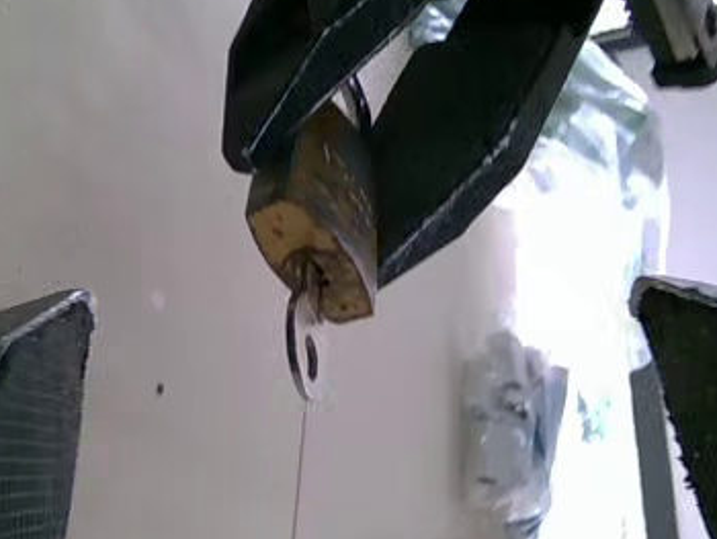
Input: Is the surface at (273,7) or the surface at (52,521) the nearer one? Reply in plain English.
Output: That would be the surface at (52,521).
Input: How far does the camera sit from the surface at (490,175)? Reply in plain English.
Output: 0.128 m or so.
Input: How much distance separates the camera from the surface at (425,70)? Reply in plain English.
Output: I'd estimate 0.144 m.
Input: Looking from the camera, how much further away is the surface at (115,23) than the surface at (429,224)? Reply in plain English.
Output: That's about 0.132 m.
Input: Measure how far the surface at (115,23) and the surface at (490,175) are from each other. Reply in plain English.
Output: Around 0.172 m, point to point.
Input: Please determine how far apart the surface at (52,521) and the surface at (273,7) are. Reply in plain English.
Output: Roughly 0.073 m.
